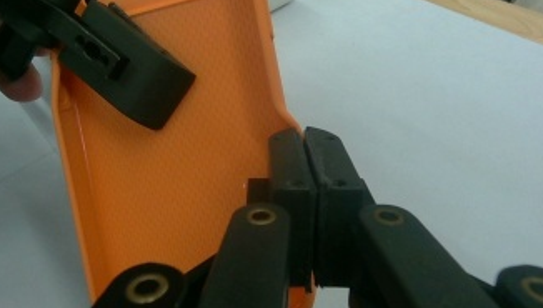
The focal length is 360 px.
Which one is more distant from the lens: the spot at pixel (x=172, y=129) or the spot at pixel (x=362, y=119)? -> The spot at pixel (x=362, y=119)
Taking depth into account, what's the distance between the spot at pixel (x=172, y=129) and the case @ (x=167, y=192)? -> ~2.5 cm
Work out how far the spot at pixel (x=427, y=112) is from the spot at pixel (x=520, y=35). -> ~19.7 cm
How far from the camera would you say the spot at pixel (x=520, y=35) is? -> ~38.9 cm
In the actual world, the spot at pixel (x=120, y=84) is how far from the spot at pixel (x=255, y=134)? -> ~5.1 cm
